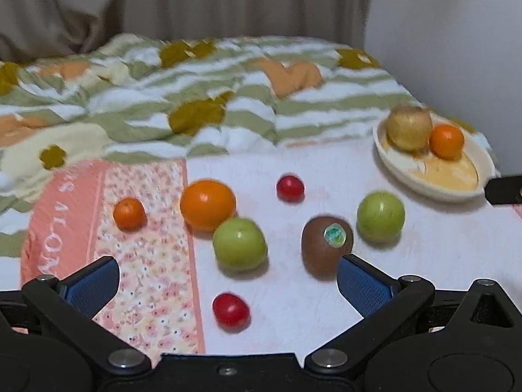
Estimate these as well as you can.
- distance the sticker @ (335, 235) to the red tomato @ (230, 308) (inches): 5
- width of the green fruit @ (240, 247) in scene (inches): 2
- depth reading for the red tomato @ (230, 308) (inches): 11
